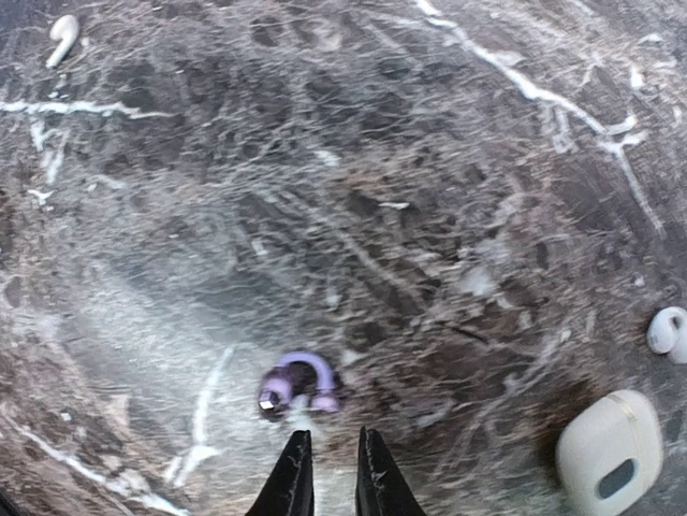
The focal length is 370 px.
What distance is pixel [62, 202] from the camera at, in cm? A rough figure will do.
Approximately 14 cm
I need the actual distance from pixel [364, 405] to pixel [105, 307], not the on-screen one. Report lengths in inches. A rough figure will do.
Approximately 4 in
